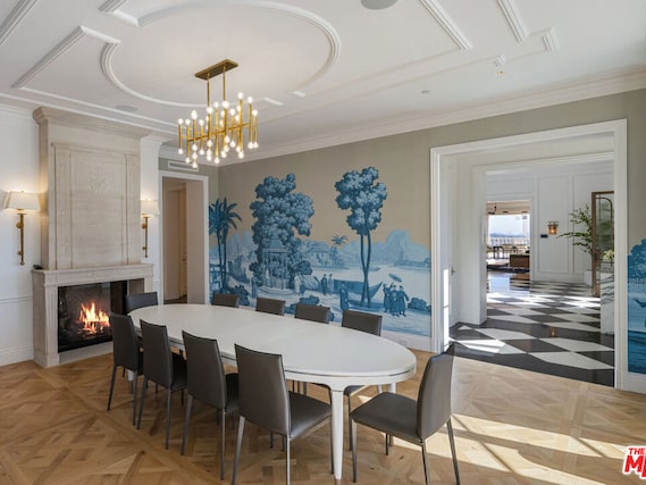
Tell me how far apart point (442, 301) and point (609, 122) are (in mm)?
2527

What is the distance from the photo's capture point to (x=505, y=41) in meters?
3.10

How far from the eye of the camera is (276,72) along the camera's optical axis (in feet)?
12.0

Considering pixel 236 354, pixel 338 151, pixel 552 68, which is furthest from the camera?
pixel 338 151

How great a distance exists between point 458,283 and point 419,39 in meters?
4.45

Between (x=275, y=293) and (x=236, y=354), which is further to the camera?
(x=275, y=293)

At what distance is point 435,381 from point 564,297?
27.0 ft

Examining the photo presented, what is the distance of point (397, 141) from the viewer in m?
5.23

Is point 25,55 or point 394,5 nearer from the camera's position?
point 394,5

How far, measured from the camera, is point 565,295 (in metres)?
9.03

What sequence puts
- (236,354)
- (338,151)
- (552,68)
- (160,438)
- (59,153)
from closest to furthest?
(236,354)
(160,438)
(552,68)
(59,153)
(338,151)

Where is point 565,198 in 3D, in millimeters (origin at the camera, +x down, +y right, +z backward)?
(-1215, 6662, -11046)

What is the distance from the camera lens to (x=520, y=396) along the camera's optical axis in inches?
145

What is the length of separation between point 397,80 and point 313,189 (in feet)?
8.39

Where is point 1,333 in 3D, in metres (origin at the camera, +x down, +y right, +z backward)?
(1.05, -3.70, -4.49)

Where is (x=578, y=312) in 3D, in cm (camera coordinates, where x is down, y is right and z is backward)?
(127, 462, -729)

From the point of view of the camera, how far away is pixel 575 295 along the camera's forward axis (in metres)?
9.02

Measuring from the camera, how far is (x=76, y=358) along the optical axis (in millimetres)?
4803

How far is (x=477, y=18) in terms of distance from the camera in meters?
2.79

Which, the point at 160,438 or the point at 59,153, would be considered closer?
the point at 160,438

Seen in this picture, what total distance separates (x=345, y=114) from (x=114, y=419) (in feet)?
13.0

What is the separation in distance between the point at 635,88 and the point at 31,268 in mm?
6663

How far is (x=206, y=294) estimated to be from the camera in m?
7.41
